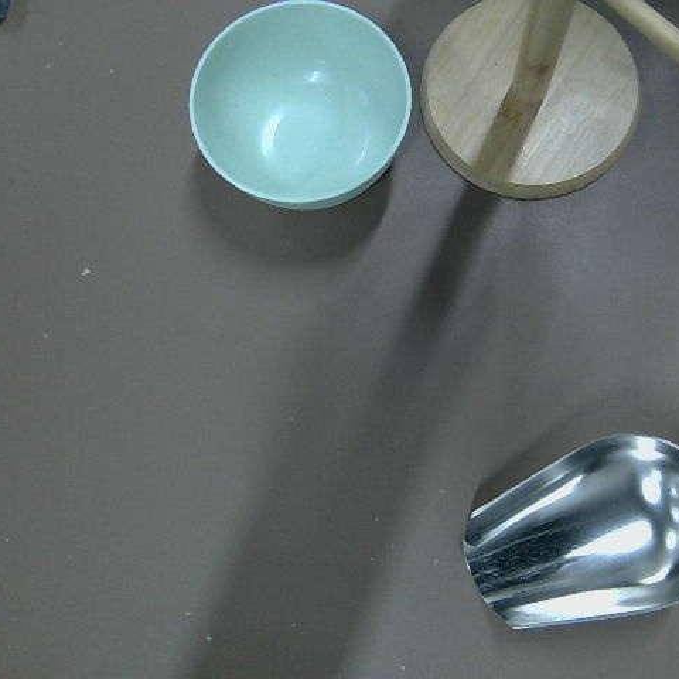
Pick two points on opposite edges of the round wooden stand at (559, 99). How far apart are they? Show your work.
Real size ≈ 14.7 cm
Edge pixels: (422, 99), (638, 99)
Size in the image = 638 - 422 = 216 px
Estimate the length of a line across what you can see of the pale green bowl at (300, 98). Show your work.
Real size ≈ 13.3 cm
Edge pixels: (200, 59), (399, 144)
Size in the image = sqrt((399 - 200)^2 + (144 - 59)^2) = 216 px
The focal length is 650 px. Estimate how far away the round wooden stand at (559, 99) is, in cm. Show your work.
Distance from the camera = focal length * real size / size in the image = 650 * 14.7 / 216 = 44.2 cm
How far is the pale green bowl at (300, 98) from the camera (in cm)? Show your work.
Distance from the camera = focal length * real size / size in the image = 650 * 13.3 / 216 = 40.0 cm
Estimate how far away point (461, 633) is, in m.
0.394
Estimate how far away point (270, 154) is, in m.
0.438
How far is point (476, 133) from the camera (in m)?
0.440
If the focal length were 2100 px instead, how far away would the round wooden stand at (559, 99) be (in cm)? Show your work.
Distance from the camera = focal length * real size / size in the image = 2100 * 14.7 / 216 = 142.9 cm
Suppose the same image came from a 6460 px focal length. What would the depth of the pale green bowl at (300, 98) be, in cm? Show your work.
Distance from the camera = focal length * real size / size in the image = 6460 * 13.3 / 216 = 397.8 cm
